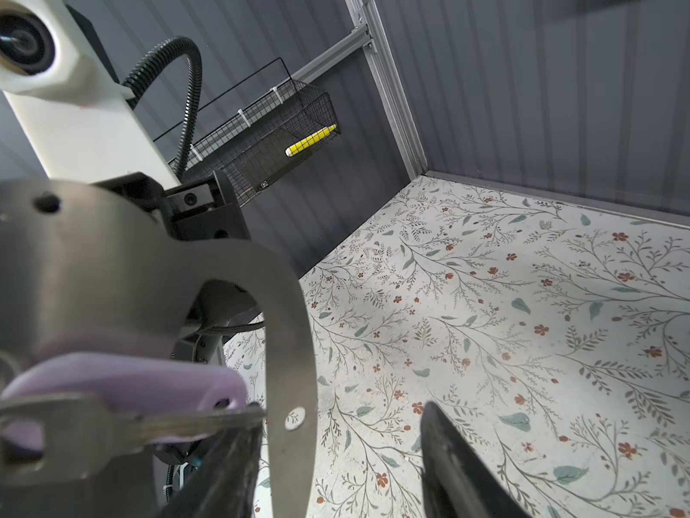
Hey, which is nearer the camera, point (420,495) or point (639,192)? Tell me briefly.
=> Of point (420,495) and point (639,192), the one in front from the camera's view is point (420,495).
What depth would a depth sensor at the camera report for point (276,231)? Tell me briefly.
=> The estimated depth of point (276,231) from the camera is 77.3 cm.
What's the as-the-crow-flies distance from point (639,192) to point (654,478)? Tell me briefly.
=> In the real scene, point (639,192) and point (654,478) are separated by 39.9 cm, point to point.
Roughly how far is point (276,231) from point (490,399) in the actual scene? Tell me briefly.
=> The estimated distance from point (490,399) to point (276,231) is 59.3 cm.
